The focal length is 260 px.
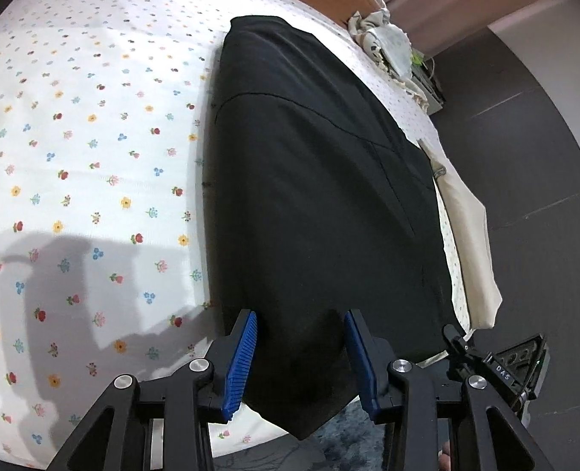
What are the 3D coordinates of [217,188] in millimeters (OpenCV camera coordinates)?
(-45, -29, 156)

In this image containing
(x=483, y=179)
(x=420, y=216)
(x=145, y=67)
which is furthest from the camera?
(x=483, y=179)

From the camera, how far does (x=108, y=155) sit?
13.5cm

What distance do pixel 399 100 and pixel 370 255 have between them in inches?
21.94

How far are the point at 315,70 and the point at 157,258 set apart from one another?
23.8 cm

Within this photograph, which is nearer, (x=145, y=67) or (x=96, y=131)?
(x=96, y=131)

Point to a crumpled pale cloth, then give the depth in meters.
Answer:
[386,41], 0.594 meters

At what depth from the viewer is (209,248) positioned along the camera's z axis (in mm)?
163

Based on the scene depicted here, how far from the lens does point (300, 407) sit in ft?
0.373

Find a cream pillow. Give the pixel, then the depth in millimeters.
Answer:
(471, 241), 410 millimeters

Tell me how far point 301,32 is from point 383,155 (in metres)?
0.213

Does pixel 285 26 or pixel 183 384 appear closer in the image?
pixel 183 384

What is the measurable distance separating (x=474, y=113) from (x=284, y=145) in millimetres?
1637

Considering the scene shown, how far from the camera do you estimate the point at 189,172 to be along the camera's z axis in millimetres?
170

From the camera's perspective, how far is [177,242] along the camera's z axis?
150mm

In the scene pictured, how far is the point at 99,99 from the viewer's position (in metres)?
0.137

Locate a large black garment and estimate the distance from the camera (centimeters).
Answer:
(318, 190), 16.8 centimeters

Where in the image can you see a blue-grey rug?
(339,454)

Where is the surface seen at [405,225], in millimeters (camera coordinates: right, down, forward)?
(104, -10, 221)

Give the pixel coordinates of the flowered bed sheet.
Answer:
(84, 143)

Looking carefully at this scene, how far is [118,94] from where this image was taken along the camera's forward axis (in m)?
0.148

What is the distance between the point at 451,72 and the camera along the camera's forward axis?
1.253 meters
